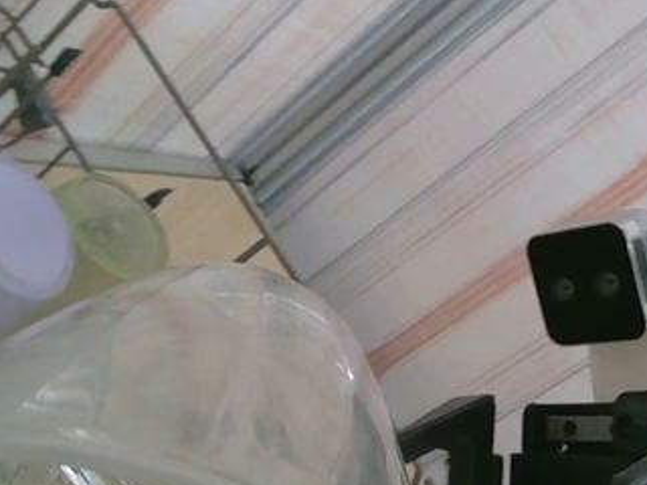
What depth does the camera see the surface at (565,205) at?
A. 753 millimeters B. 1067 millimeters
A. 753 millimeters
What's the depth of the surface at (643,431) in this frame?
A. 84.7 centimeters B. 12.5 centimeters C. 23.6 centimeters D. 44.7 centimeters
C. 23.6 centimeters
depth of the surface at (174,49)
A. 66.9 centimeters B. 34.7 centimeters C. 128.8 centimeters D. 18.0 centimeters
A. 66.9 centimeters
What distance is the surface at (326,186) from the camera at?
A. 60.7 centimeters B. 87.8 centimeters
B. 87.8 centimeters
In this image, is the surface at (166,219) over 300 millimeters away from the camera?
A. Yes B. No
A. Yes
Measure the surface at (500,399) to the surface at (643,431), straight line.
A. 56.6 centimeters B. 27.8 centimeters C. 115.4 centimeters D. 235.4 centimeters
A. 56.6 centimeters
